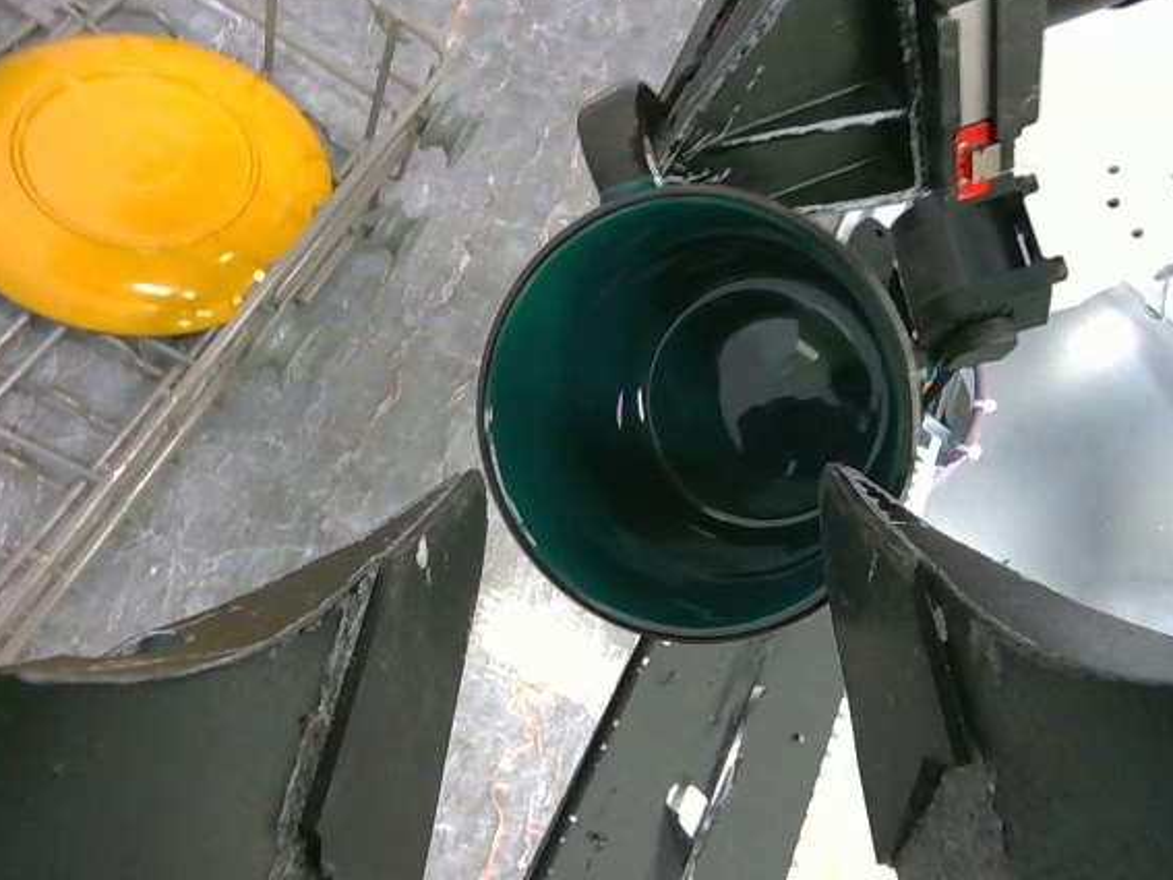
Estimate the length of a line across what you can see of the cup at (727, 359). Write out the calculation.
True span ≈ 8.6 cm
Endpoints: (564, 589), (820, 230)
Span in pixels = √((820 − 564)² + (589 − 230)²) = 441 px
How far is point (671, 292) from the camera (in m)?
0.195
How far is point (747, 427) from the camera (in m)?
0.203
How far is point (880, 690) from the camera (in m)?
0.108
